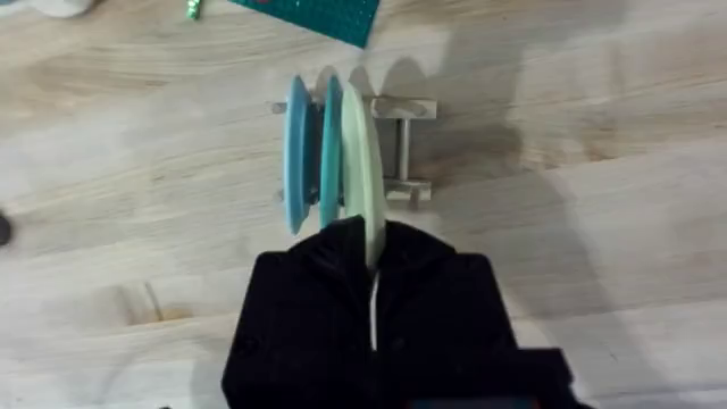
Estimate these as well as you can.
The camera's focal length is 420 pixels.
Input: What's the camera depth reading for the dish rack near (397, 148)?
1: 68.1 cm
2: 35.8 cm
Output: 2
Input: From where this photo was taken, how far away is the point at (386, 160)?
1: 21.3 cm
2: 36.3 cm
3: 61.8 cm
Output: 2
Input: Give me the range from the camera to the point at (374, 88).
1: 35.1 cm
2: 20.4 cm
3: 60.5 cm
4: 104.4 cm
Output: 1
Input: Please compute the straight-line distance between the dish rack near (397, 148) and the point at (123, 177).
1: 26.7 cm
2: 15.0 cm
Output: 1
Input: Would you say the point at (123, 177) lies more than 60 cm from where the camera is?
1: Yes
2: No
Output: 2
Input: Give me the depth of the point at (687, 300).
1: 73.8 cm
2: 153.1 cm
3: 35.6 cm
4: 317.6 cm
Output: 3
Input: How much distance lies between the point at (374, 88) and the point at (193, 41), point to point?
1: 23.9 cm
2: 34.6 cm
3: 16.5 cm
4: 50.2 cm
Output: 3
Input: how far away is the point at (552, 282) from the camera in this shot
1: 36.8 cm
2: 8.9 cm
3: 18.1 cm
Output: 1
